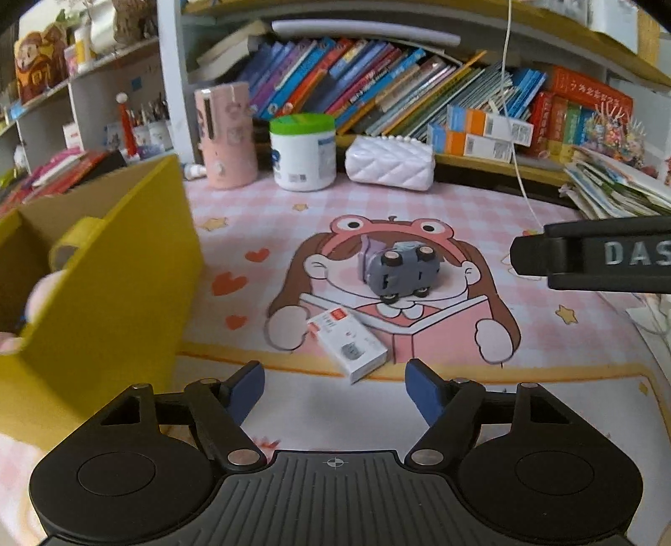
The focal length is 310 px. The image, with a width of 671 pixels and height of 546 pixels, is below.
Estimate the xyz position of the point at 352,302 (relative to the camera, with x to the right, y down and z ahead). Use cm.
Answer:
(1.2, 1.1, 26.3)

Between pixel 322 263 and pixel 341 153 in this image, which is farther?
pixel 341 153

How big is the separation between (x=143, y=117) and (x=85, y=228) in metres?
0.663

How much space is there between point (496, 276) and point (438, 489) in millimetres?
282

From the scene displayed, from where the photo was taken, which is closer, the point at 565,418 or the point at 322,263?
the point at 565,418

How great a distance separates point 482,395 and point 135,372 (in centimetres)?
17.9

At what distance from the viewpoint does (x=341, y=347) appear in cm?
20.8

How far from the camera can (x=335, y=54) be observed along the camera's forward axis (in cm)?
43.9

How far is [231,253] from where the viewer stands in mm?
319

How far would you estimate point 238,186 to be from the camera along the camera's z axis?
456 millimetres

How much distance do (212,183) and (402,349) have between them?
399mm

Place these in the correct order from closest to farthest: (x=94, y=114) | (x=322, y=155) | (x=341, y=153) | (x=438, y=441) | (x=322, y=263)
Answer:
(x=438, y=441)
(x=322, y=263)
(x=322, y=155)
(x=341, y=153)
(x=94, y=114)

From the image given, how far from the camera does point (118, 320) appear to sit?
0.142 m

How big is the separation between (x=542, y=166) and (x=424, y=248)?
42.0cm

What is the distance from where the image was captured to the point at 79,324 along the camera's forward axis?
108mm

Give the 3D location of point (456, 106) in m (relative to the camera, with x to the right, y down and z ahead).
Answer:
(0.210, -0.323, 0.455)

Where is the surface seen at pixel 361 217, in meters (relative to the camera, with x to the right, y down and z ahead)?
(0.029, -0.087, 0.373)

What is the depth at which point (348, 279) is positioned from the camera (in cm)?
28.6

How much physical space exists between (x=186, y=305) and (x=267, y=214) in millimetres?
180

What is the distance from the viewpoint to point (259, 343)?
0.230 metres

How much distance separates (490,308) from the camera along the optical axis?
0.254 meters

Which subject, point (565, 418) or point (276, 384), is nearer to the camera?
point (565, 418)

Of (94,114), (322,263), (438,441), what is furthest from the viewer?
(94,114)
